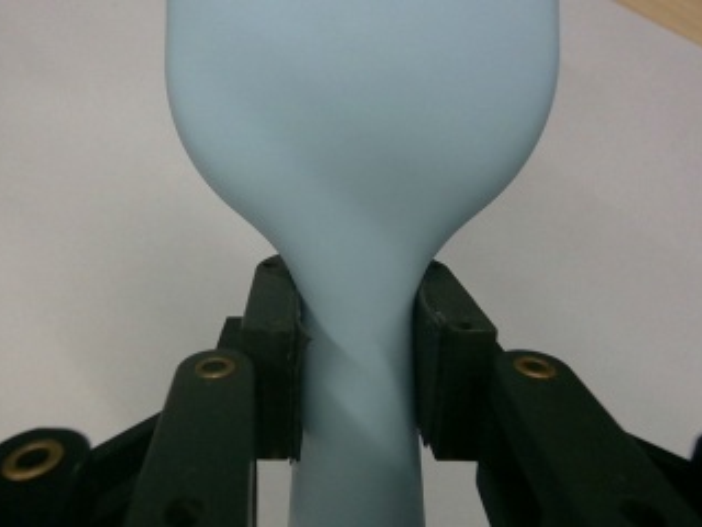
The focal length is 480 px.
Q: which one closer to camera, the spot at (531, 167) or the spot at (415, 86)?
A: spot at (415, 86)
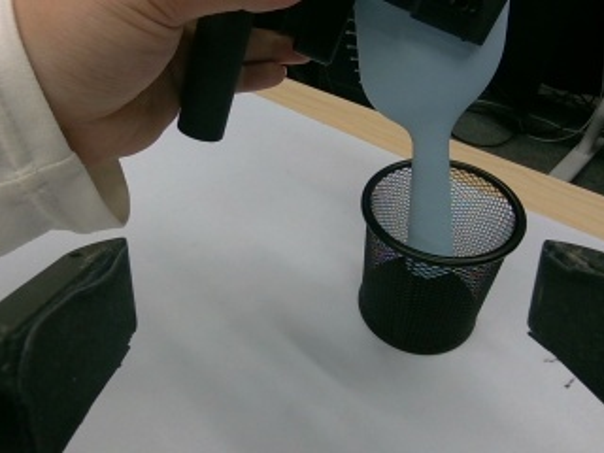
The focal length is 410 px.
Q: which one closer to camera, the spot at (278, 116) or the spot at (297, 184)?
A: spot at (297, 184)
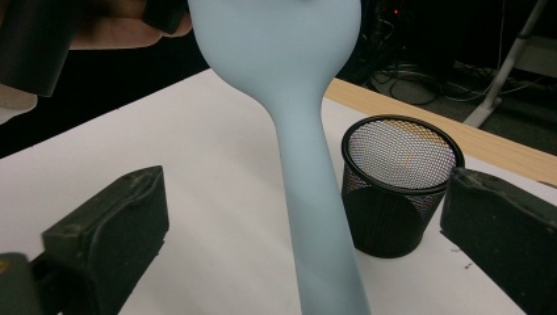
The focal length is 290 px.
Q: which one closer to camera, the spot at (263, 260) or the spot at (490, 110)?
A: spot at (263, 260)
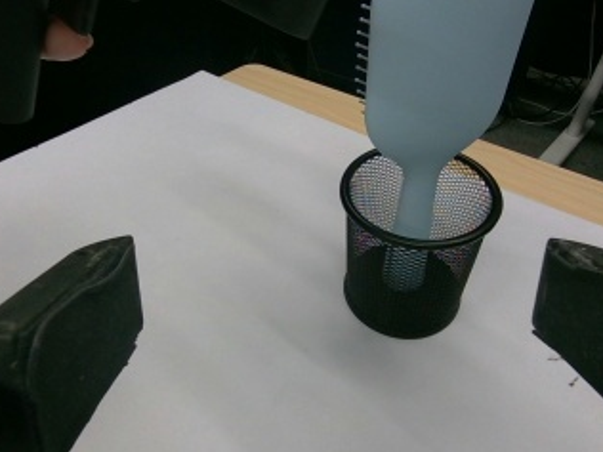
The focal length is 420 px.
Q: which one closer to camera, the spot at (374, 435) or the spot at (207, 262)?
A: spot at (374, 435)
